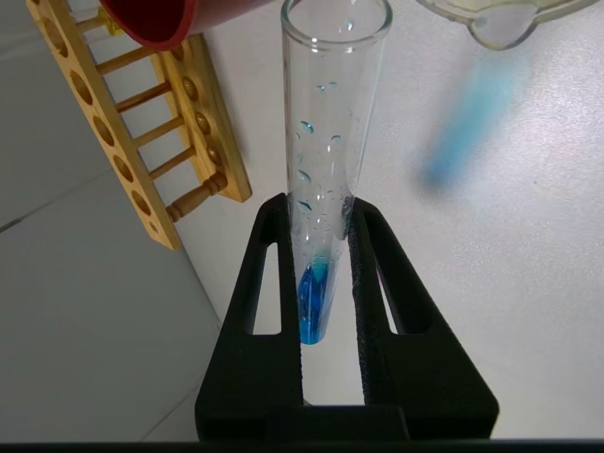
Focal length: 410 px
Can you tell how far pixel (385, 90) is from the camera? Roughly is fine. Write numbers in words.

Eight inches

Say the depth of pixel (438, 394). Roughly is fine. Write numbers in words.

Three inches

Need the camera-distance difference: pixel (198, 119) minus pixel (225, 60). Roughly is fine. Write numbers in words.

Two inches

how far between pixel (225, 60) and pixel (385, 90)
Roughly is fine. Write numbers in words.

Five inches

